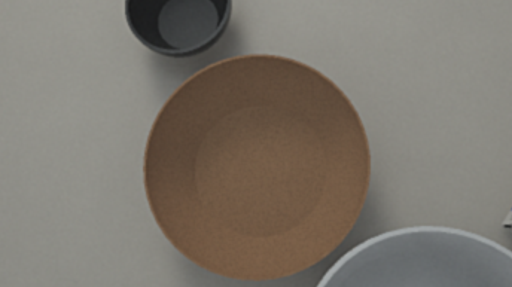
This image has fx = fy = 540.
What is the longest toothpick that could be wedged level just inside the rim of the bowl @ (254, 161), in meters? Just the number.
0.150
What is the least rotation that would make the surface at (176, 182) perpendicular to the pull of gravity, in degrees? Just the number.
47
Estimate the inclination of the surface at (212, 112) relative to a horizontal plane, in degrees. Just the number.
44
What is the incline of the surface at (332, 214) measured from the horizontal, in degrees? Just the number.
48
